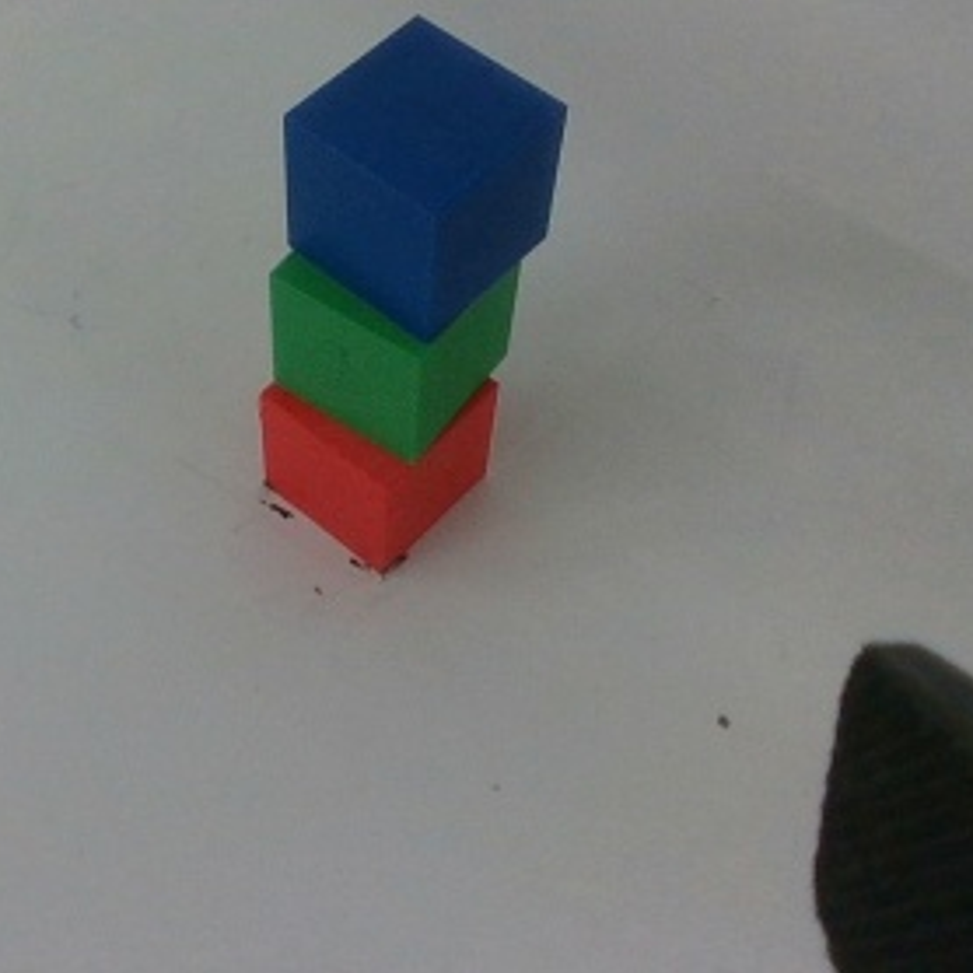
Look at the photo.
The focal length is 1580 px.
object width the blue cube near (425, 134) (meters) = 0.068
